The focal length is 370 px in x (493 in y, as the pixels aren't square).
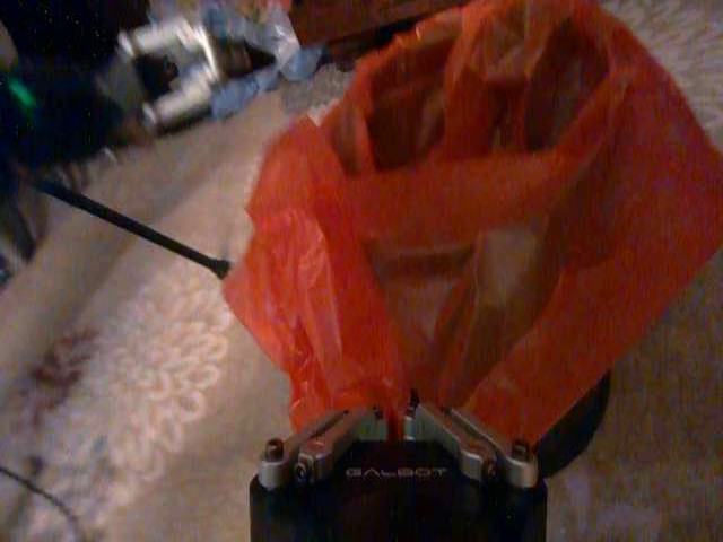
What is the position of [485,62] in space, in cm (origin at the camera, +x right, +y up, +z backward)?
(9.9, 13.3, -30.4)

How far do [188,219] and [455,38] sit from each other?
0.821 metres

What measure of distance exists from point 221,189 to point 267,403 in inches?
22.82

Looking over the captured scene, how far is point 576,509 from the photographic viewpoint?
0.330 m

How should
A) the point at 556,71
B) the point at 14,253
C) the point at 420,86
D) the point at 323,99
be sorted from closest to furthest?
the point at 556,71, the point at 420,86, the point at 323,99, the point at 14,253

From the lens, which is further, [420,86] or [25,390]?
[25,390]

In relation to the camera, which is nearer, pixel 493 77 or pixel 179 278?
pixel 493 77

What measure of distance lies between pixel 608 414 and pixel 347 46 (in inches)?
34.52

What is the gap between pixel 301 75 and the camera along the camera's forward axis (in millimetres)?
1090

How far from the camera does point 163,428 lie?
0.580m

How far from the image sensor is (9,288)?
46.72 inches

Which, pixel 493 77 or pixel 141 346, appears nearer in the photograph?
pixel 493 77

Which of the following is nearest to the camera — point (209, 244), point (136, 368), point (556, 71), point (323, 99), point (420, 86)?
point (556, 71)

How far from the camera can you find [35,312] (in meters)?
1.012

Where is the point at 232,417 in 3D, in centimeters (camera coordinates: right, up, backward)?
(-19.6, -15.5, -53.9)

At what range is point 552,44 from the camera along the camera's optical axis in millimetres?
270

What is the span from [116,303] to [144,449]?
39.8 centimetres

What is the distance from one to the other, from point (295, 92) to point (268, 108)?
94mm

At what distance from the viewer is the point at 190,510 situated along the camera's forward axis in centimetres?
48.1

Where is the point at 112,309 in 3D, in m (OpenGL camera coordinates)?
(-0.585, -0.058, -0.843)

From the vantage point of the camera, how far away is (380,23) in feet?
2.809

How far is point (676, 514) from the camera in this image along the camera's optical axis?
302 millimetres

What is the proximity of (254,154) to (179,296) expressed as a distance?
0.377m
